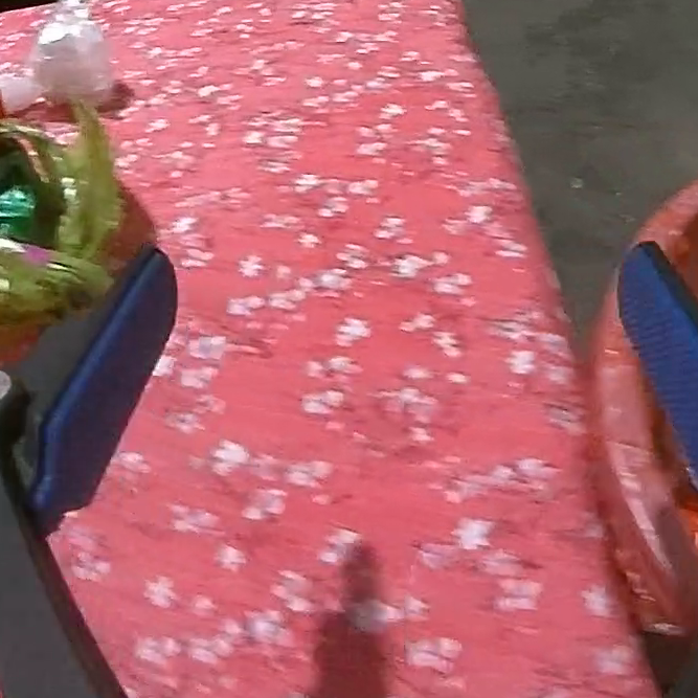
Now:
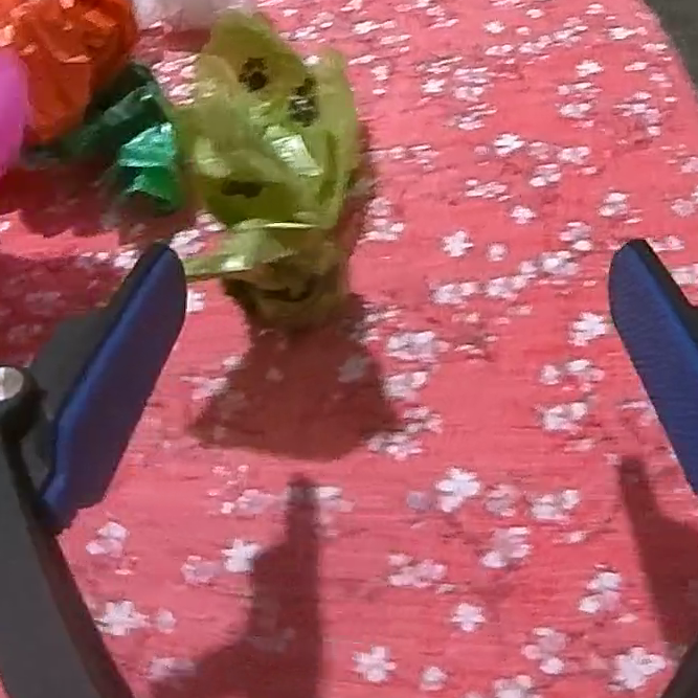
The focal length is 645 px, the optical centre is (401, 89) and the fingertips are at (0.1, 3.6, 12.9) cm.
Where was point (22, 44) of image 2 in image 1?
out of view
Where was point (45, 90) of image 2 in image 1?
out of view
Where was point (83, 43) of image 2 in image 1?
out of view
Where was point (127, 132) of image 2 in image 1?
out of view
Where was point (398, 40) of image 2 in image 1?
[231, 100]
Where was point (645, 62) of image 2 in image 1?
[446, 100]
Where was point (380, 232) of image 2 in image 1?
[193, 260]
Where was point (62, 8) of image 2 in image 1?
out of view
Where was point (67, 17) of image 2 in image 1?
out of view
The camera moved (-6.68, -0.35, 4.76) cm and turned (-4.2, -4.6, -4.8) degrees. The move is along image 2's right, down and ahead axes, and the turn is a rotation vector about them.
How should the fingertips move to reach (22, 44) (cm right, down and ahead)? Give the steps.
Same point in image 1: out of view, so can't triangulate
Depth by eye ~ 18.8 cm
Right of the camera ~ -12.6 cm
Down from the camera ~ -1.5 cm
Offset = (right, down, depth) - fingertips = (-12.6, -1.5, 18.8) - (0.1, 3.6, 12.9) = (-12.7, -5.1, 5.9) cm
Between the fingers? no
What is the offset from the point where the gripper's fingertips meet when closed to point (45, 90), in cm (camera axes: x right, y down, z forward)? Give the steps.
Same point in image 1: out of view, so can't triangulate
Depth by eye ~ 19.8 cm
Right of the camera ~ -12.3 cm
Down from the camera ~ 0.0 cm
Offset = (right, down, depth) - fingertips = (-12.3, 0.0, 19.8) - (0.1, 3.6, 12.9) = (-12.4, -3.6, 6.9) cm
Between the fingers? no
